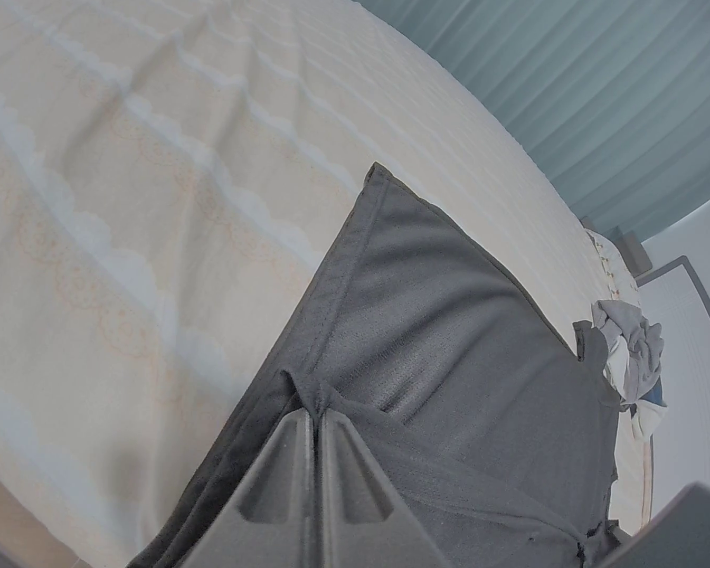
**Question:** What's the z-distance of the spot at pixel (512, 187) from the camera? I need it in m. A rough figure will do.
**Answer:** That's 0.49 meters.

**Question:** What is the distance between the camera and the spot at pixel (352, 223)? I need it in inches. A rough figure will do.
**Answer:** About 7 inches.

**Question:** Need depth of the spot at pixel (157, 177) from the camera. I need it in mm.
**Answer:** It's about 112 millimeters away.

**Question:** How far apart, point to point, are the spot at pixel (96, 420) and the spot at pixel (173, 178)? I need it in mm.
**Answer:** Roughly 118 millimeters.

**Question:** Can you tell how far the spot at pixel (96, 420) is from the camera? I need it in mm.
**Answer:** The spot at pixel (96, 420) sits about 65 millimeters away.

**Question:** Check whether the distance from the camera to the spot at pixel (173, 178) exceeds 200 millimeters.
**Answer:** no

